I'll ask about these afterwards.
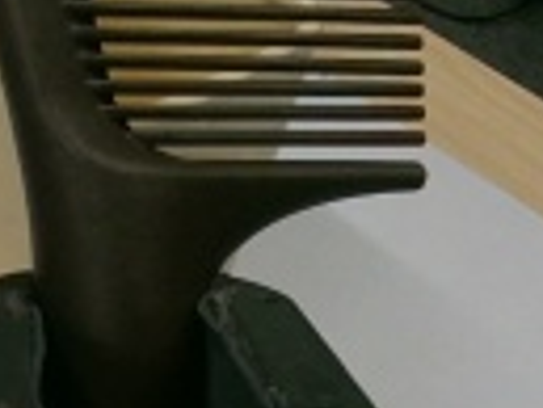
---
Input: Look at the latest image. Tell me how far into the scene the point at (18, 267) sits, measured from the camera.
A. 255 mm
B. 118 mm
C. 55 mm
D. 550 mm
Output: A
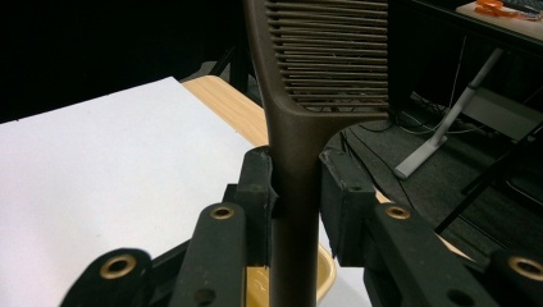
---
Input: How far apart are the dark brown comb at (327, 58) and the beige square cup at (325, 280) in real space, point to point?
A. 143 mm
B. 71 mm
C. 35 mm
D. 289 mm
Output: A
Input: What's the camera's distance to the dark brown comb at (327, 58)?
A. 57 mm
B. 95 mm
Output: B
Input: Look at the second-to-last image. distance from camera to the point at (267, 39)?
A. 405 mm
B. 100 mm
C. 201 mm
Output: B
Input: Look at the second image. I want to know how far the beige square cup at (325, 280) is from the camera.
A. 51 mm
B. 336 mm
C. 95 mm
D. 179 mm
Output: D
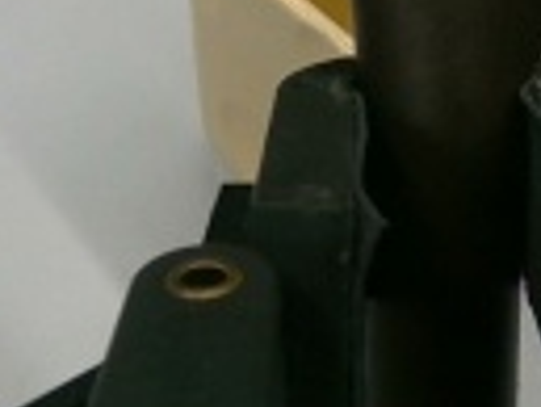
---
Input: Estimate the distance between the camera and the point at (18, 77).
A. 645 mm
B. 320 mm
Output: B
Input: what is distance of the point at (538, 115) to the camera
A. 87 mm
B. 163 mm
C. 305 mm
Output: A
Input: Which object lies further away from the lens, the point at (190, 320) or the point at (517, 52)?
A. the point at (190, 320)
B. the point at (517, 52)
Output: B
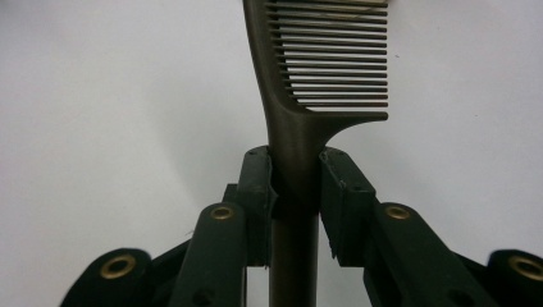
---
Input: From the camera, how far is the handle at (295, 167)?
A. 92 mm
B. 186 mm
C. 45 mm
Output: A
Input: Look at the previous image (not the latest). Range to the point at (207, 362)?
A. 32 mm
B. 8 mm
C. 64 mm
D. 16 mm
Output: C
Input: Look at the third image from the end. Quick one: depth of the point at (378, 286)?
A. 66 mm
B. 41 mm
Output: A
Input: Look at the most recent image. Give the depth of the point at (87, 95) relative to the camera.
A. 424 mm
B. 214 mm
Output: B
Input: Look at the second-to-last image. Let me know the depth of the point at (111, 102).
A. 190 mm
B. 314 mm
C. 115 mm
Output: B
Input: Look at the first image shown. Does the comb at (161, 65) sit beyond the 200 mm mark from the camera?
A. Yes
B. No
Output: B
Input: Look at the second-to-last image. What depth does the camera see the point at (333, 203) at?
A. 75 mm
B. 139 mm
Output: A
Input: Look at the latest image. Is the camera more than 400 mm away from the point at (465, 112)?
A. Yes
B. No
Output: B
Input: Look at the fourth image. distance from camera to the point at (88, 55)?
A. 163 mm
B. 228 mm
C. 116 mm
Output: B
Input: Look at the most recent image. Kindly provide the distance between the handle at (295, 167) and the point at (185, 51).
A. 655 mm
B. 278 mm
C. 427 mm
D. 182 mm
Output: D
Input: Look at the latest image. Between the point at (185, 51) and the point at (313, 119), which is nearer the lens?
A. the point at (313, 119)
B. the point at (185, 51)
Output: A
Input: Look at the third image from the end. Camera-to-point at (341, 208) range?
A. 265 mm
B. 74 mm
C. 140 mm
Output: B
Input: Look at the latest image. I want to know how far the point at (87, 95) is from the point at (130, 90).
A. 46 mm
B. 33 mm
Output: B
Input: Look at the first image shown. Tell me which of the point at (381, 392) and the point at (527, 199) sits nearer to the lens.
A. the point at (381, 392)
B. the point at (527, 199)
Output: A
